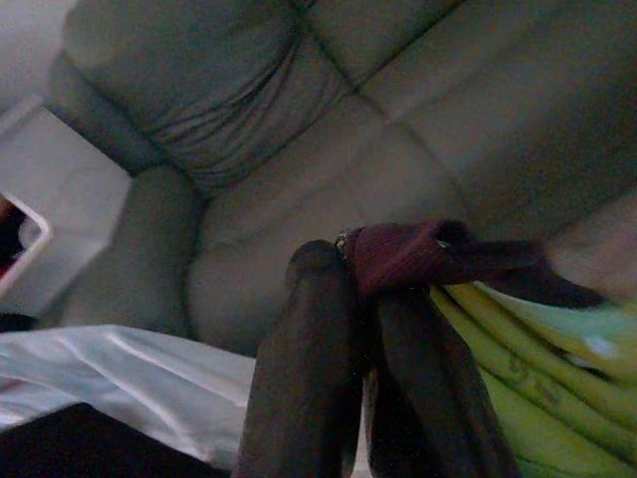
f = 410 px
### What depth would a depth sensor at the camera report for point (386, 307)?
Options: 6.8 cm | 3.6 cm
6.8 cm

### How far apart are point (458, 210) and point (91, 177) in real space, point to point?
Options: 134.9 cm | 78.2 cm
78.2 cm

### Out of point (124, 151) and point (326, 209), which is closer in?
Options: point (124, 151) | point (326, 209)
point (326, 209)

### Figure out whether point (91, 177) or point (458, 210) is nearer the camera.
Options: point (91, 177) | point (458, 210)
point (458, 210)

### From the camera, how far is point (339, 22)?
Options: 9.0 cm | 43.2 cm | 19.8 cm | 94.5 cm
94.5 cm

### Check: point (244, 32) nearer than 160 cm to camera?
Options: Yes | No
Yes

